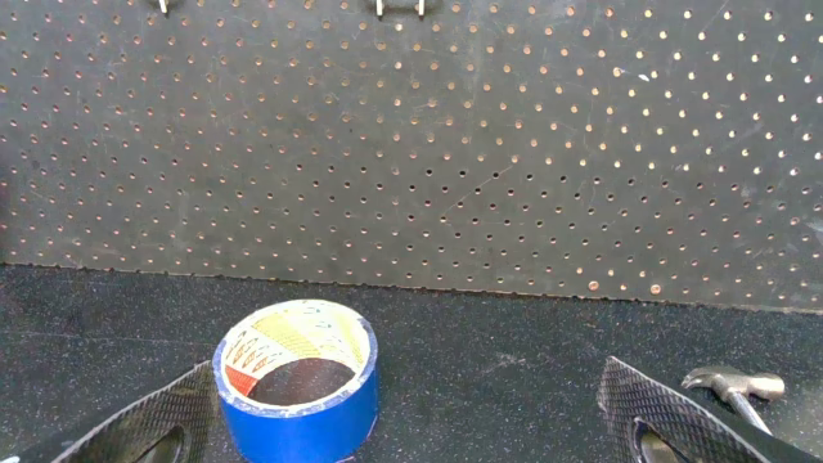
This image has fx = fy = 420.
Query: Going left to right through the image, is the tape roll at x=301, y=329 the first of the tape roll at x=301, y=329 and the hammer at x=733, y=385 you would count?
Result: yes
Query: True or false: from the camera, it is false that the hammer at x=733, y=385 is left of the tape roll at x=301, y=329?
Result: true
